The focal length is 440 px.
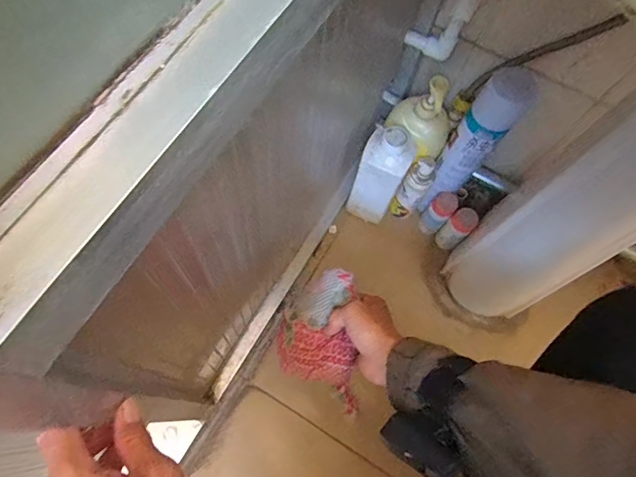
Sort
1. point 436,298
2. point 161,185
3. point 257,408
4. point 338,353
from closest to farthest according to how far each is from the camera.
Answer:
point 161,185
point 338,353
point 257,408
point 436,298

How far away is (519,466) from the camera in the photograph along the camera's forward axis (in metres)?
0.33

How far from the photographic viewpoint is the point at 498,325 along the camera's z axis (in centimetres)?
82.6

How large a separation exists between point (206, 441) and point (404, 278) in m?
0.45

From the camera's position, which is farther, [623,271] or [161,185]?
[623,271]

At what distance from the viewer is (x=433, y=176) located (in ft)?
2.56

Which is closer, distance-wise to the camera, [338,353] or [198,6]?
[198,6]

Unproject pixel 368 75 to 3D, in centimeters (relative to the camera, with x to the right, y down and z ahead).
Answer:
(8.4, -27.3, 74.9)

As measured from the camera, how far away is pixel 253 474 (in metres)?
0.71

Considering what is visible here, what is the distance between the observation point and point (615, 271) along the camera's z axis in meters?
0.86

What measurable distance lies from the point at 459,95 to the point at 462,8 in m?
0.14

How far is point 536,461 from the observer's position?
1.044 ft

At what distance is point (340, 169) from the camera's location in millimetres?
791

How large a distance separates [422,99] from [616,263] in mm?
495

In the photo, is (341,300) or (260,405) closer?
(341,300)

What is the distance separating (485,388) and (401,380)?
0.08 meters

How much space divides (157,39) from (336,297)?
41.5 cm

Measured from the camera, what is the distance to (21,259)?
15.9 cm

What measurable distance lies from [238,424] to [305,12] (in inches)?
26.54

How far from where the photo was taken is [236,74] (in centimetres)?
20.4

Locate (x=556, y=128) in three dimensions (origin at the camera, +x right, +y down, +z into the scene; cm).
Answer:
(38.6, -17.9, 75.3)

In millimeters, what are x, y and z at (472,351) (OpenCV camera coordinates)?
(274, 202, 814)

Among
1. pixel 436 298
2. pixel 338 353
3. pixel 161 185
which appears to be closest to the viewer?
pixel 161 185
